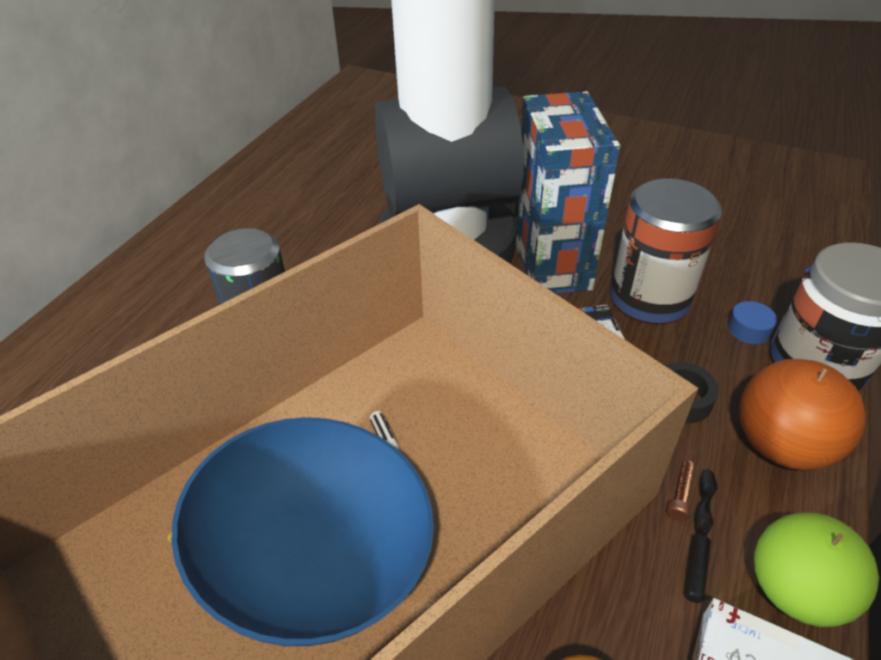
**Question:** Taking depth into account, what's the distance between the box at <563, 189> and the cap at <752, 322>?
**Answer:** Around 0.203 meters

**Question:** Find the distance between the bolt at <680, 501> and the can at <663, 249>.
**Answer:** Around 0.203 meters

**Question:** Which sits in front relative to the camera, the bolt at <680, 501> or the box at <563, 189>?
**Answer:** The bolt

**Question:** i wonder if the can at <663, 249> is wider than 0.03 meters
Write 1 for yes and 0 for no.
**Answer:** 1

